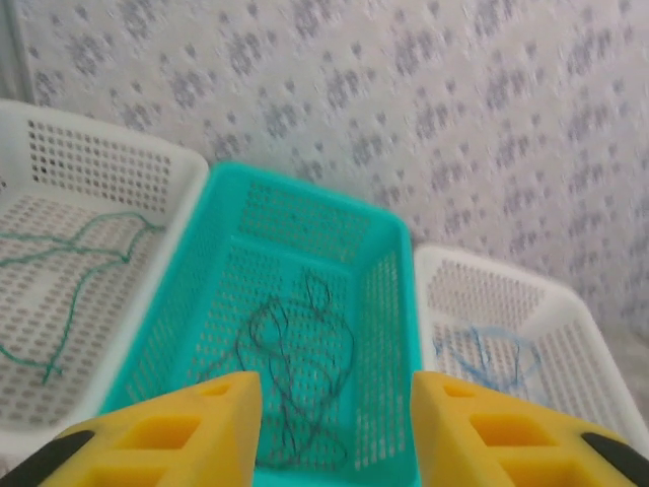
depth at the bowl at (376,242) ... Not visible.
teal basket position in the image ... (397,305)
